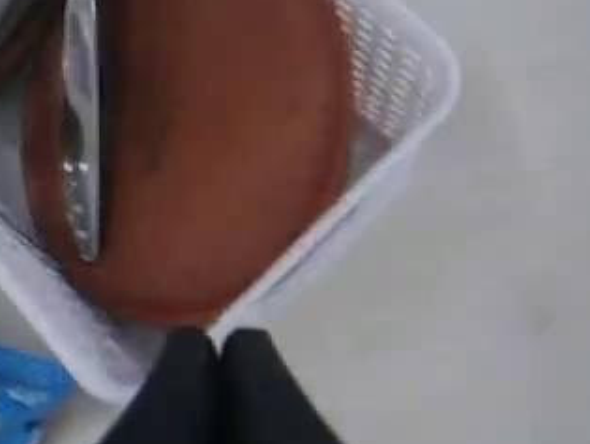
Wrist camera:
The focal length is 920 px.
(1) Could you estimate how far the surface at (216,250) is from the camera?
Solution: 30.5 cm
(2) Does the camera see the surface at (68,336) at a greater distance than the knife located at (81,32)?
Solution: no
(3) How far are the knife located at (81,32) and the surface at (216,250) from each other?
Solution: 9.6 cm
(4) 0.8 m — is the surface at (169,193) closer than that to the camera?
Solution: yes
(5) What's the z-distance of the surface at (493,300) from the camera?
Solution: 34.6 cm
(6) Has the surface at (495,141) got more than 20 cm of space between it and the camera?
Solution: yes
